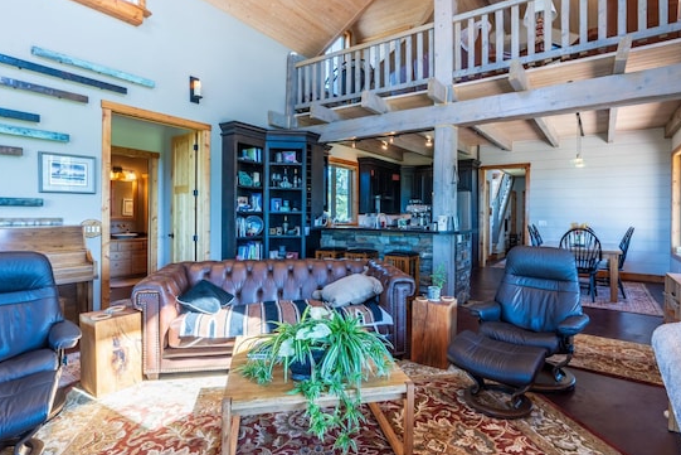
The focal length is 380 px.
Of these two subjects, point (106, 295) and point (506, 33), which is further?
point (506, 33)

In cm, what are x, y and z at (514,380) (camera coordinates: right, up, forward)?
(103, -90, 229)

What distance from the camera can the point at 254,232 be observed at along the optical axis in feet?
17.8

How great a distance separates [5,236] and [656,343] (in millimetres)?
4837

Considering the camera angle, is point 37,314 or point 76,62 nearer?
point 37,314

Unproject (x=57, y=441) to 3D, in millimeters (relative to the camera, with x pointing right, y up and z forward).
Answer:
(-1530, -1153, 2105)

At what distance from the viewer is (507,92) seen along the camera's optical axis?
455 centimetres

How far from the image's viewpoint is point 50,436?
2146 mm

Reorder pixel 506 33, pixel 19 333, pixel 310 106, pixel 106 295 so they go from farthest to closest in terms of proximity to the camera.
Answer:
pixel 506 33
pixel 310 106
pixel 106 295
pixel 19 333

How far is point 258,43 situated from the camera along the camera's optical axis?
226 inches

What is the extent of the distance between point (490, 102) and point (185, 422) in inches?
173

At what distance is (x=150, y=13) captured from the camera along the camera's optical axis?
14.2 feet

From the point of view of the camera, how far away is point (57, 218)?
12.4ft

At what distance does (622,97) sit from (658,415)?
2.98 meters

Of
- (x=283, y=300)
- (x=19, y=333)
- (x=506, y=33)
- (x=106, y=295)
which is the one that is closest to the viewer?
(x=19, y=333)

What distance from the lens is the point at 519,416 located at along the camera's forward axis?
91.6 inches

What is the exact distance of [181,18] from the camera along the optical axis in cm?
473

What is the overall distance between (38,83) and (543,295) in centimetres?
486

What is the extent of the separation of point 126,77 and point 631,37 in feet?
16.8

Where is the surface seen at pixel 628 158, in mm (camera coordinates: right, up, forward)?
(5363, 1294, 7031)

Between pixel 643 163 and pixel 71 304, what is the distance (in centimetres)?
898

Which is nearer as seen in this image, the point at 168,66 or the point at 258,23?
the point at 168,66

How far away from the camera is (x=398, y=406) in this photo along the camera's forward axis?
246 centimetres
